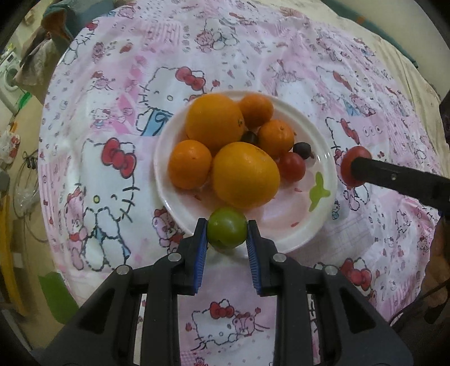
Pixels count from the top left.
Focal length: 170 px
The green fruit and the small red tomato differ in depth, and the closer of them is the green fruit.
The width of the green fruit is 26 millimetres.
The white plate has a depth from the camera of 150 millimetres.
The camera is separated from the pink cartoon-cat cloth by 144 millimetres.
